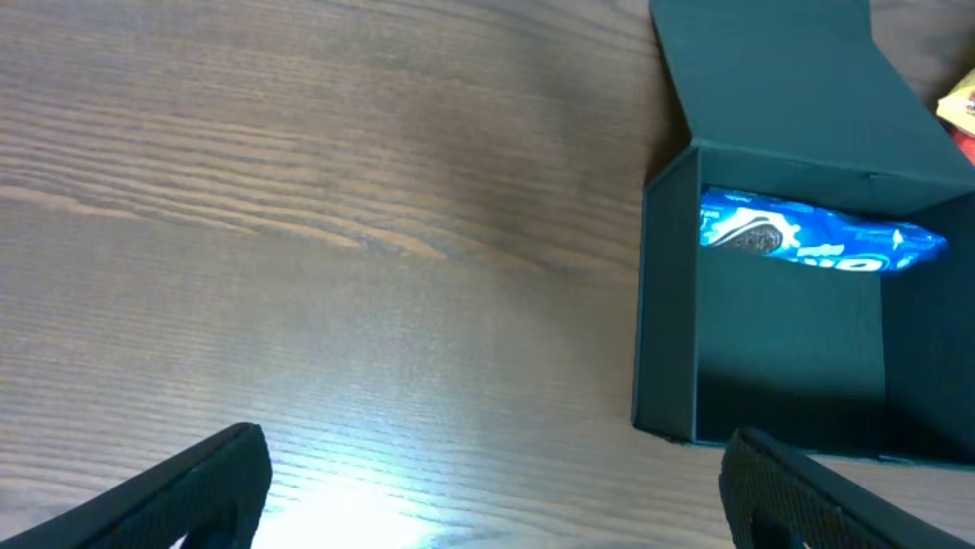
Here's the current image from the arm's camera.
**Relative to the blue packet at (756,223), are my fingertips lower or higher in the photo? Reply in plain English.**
In the photo, the fingertips appear lower than the blue packet at (756,223).

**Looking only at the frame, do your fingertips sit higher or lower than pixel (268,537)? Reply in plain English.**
The fingertips are higher in the frame.

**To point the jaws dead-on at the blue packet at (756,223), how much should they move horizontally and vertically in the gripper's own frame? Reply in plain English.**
Move 18.0 cm to the right and 4.3 cm down.

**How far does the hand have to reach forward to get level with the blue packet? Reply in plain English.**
24.5 cm from the fingertips.

